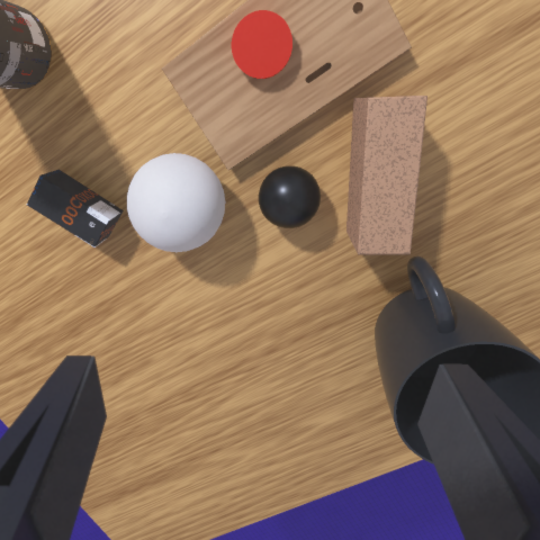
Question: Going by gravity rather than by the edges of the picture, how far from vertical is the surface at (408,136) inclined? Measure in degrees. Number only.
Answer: 90

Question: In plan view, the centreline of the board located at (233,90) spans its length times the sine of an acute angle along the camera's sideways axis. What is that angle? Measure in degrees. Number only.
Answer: 54

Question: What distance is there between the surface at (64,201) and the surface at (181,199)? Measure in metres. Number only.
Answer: 0.099

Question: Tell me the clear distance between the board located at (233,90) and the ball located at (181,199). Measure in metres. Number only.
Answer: 0.010

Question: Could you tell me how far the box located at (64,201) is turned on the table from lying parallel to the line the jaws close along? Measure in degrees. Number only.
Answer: 32

